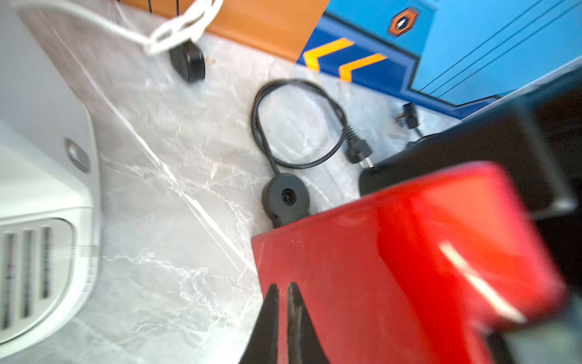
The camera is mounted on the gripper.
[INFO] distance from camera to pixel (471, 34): 37.0 centimetres
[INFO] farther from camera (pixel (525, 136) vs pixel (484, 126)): pixel (484, 126)
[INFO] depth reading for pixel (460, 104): 55.7 centimetres
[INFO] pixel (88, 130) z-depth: 19.3 centimetres
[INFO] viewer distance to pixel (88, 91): 21.3 centimetres
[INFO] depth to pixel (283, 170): 28.1 centimetres
